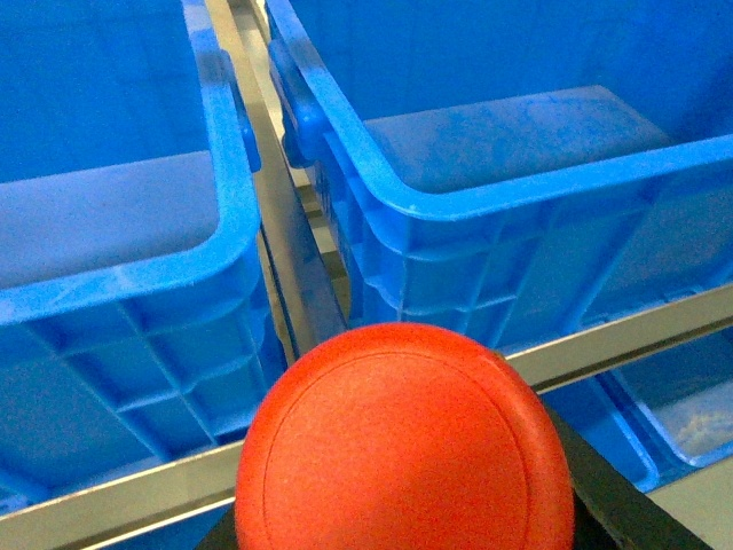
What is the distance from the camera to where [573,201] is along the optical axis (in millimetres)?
203

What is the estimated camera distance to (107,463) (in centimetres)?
24.1

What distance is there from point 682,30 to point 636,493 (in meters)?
0.567

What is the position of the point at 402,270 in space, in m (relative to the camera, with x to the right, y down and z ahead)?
(0.012, -0.007, 0.211)

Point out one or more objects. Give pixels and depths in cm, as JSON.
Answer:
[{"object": "red button", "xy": [403, 446], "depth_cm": 6.2}]

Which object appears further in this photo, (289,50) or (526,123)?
(526,123)

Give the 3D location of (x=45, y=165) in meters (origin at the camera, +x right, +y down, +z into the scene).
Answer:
(-0.303, -0.111, 0.422)

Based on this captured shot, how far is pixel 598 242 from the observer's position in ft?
0.782

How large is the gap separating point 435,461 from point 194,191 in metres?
0.419

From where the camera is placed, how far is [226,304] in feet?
0.588

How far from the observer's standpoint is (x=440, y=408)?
0.064m

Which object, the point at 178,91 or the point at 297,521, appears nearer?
the point at 297,521

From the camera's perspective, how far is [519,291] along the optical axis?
9.56 inches

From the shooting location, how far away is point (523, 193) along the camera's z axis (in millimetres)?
184

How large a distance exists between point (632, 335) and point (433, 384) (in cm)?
33.9

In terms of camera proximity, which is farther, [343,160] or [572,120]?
[572,120]

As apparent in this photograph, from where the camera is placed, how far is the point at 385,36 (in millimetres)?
432

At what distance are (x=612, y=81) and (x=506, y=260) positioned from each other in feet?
1.536
